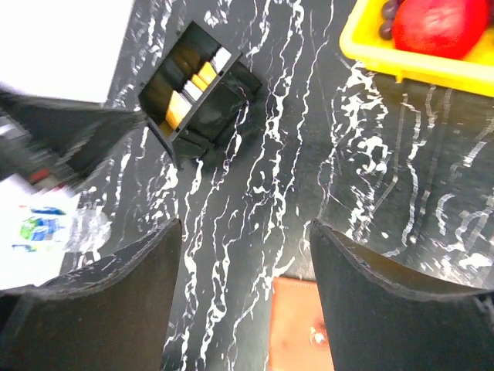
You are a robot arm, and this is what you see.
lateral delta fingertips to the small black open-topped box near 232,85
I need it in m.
left by 0.02
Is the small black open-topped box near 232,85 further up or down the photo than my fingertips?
up
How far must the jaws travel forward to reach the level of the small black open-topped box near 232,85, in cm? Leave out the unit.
27
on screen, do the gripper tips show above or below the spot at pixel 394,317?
above
